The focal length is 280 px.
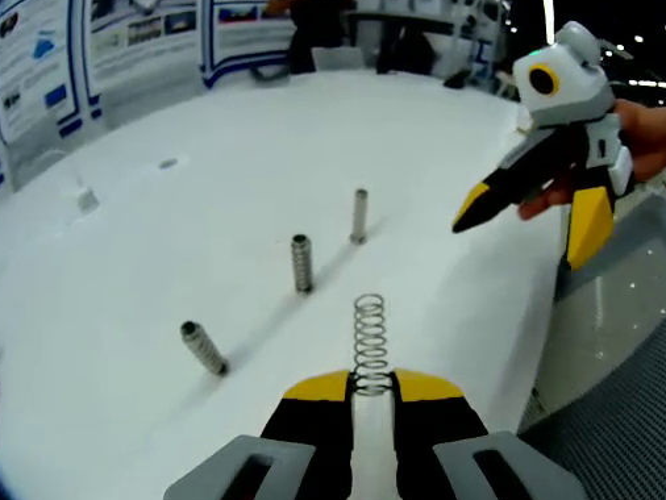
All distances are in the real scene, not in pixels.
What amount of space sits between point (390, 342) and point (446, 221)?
0.181 m

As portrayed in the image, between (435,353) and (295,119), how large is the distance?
1.898 ft

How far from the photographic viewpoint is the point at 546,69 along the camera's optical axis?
123 millimetres

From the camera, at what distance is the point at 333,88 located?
0.891 metres

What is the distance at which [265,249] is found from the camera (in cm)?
27.8

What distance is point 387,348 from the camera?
200mm

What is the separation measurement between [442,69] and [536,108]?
2309mm

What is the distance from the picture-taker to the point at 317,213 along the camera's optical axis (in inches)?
12.65

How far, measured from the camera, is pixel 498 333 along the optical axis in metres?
0.203

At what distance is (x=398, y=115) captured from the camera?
0.654 m

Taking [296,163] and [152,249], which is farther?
[296,163]

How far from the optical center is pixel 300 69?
4.171ft

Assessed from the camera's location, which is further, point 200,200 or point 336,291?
point 200,200

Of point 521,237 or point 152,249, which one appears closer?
point 152,249

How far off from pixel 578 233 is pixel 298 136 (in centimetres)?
49.9

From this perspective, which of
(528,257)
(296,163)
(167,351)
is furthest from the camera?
(296,163)

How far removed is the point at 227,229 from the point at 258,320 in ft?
0.422

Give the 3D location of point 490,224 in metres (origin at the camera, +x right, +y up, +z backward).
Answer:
(0.199, 0.032, -0.315)

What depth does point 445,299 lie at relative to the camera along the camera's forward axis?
0.233 metres

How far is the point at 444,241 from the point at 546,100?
185 mm

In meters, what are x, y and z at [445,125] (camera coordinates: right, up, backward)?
(0.281, 0.318, -0.620)

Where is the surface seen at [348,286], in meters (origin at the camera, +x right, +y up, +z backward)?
(0.013, -0.032, -0.245)

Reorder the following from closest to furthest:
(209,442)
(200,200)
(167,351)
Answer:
1. (209,442)
2. (167,351)
3. (200,200)
